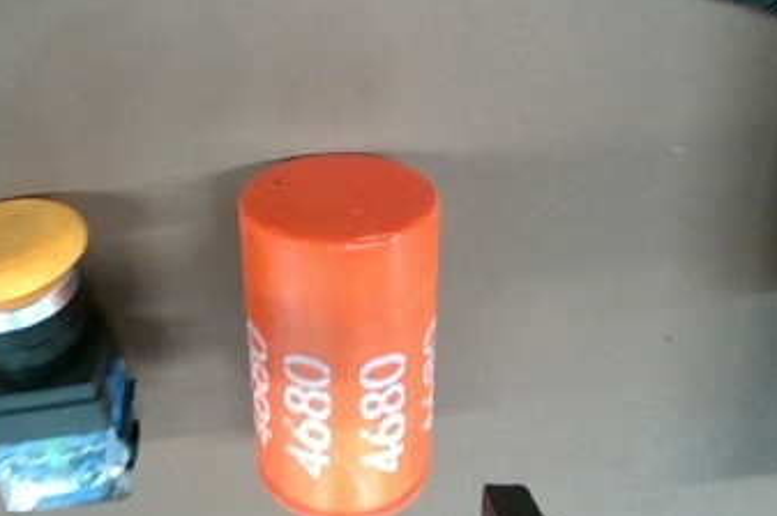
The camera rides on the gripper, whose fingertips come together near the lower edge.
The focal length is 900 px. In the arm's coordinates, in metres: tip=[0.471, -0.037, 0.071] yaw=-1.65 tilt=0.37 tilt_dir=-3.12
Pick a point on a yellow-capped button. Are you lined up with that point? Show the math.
Yellow-capped button: at (31, 355)
Where the gripper would land: (226, 266)
Gap right in the image ≈ -0.046 m
Gap up in the image ≈ -0.005 m
Image right, in the arm's axes = (cos(yaw), sin(yaw)) = (cos(-1.65), sin(-1.65)) = (-0.079, -0.997)
Image up, in the arm's axes = (-sin(yaw), cos(yaw)) = (0.997, -0.079)
Move = gap right × image right + gap up × image up = -0.046 × (-0.079, -0.997) + (-0.005) × (0.997, -0.079) = (-0.001, 0.046) m
New position = tip + move = (0.471, -0.037) + (-0.001, 0.046) = (0.470, 0.009) m
Distance to move = √((-0.001)² + 0.046²) = 0.046 m
Lined up (within 0.02 m)? 0.046 ≥ 0.02, so no
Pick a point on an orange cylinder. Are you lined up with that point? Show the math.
Orange cylinder: at (340, 335)
Where the gripper would land: (226, 266)
Gap right in the image ≈ 0.026 m
Gap up in the image ≈ 0.008 m (measured parallel to the ground, though from here the point appears below the landing spot)
Image right, in the arm's axes = (cos(yaw), sin(yaw)) = (cos(-1.65), sin(-1.65)) = (-0.079, -0.997)
Image up, in the arm's axes = (-sin(yaw), cos(yaw)) = (0.997, -0.079)
Move = gap right × image right + gap up × image up = 0.026 × (-0.079, -0.997) + 0.008 × (0.997, -0.079) = (0.006, -0.027) m
New position = tip + move = (0.471, -0.037) + (0.006, -0.027) = (0.477, -0.064) m
Distance to move = √(0.006² + (-0.027)²) = 0.028 m
Lined up (within 0.02 m)? 0.028 ≥ 0.02, so no
